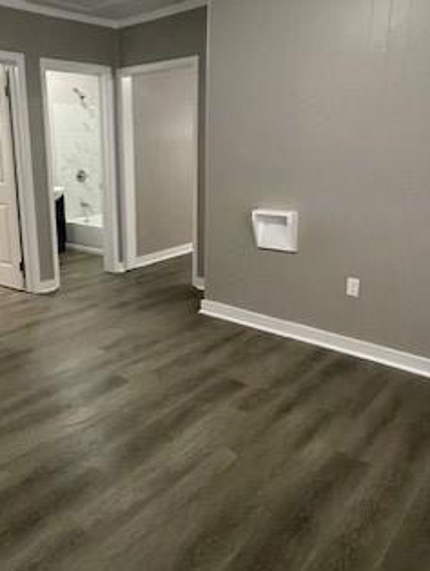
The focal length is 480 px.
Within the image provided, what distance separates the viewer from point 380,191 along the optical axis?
9.88 ft

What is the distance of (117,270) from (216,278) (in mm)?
1725

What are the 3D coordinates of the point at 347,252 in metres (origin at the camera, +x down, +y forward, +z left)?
(-0.22, 3.21, -0.81)

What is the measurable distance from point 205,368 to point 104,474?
3.56 ft

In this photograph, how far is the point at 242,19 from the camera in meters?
3.23

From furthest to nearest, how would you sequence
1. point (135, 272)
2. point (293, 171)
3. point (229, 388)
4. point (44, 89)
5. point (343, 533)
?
point (135, 272) > point (44, 89) > point (293, 171) > point (229, 388) > point (343, 533)

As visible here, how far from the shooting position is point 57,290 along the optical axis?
14.7 ft

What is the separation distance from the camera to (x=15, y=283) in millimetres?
4411

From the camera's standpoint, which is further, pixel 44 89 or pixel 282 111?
pixel 44 89

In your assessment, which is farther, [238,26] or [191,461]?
[238,26]

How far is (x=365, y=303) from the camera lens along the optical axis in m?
3.21

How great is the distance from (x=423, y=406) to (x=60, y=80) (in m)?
5.79

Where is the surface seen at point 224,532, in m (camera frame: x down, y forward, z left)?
(0.88, 1.81, -0.01)

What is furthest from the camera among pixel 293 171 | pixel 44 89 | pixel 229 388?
pixel 44 89

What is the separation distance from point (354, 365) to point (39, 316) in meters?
2.39

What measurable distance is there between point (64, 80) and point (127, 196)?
243 centimetres

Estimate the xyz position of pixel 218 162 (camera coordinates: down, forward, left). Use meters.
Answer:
(-0.94, 3.58, 0.00)

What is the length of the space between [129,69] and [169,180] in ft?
4.44

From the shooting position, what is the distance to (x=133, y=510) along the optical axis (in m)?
1.86

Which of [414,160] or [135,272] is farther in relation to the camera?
[135,272]

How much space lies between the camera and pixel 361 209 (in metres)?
3.09

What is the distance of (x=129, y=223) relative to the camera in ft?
16.7

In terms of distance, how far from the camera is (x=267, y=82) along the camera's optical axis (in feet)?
10.6
